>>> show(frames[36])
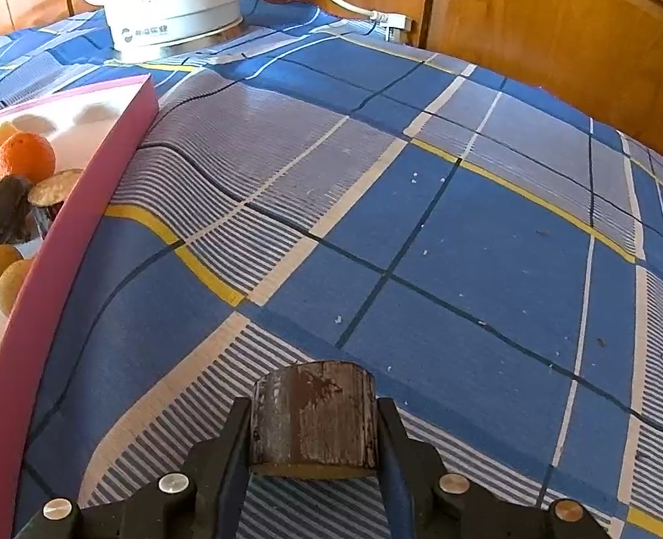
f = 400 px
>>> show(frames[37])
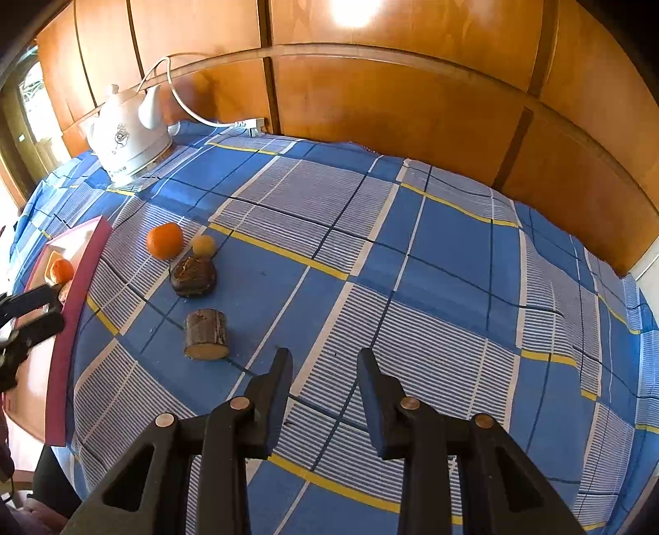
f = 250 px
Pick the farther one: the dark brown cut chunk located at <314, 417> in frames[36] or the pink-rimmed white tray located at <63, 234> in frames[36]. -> The more distant is the pink-rimmed white tray.
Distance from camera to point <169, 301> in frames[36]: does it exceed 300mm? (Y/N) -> N
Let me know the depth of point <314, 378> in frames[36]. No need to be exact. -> Around 98mm.
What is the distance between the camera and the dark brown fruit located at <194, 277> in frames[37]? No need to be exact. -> 198mm or so.
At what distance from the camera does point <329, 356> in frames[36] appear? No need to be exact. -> Maybe 140mm.
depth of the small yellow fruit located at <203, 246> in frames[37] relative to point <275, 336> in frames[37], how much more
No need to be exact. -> 29mm more distance.
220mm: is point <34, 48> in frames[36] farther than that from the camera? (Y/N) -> Y
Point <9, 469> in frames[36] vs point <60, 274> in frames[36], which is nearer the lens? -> Point <9, 469> in frames[36].
